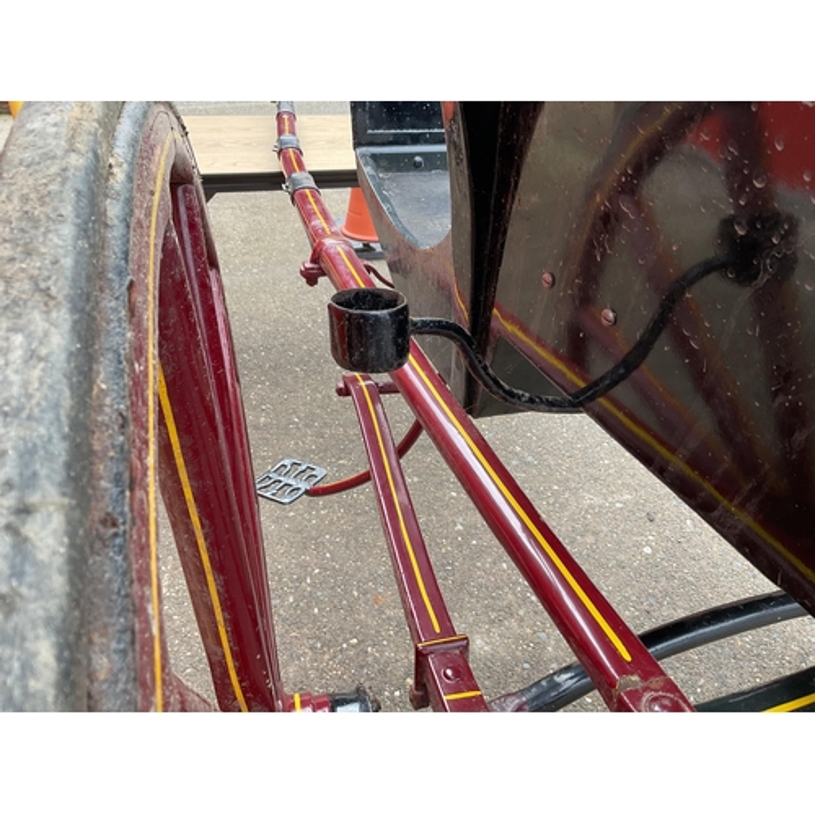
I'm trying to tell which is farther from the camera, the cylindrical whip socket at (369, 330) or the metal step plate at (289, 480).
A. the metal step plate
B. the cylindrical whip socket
A.
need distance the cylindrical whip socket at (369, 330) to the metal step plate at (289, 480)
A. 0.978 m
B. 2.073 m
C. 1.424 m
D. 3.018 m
A.
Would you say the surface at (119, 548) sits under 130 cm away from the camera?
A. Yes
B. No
A.
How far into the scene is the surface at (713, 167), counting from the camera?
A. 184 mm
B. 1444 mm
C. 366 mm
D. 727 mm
D.
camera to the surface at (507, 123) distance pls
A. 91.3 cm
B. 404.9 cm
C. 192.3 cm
A.
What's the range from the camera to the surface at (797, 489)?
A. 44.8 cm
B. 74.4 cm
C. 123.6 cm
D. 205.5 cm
B.
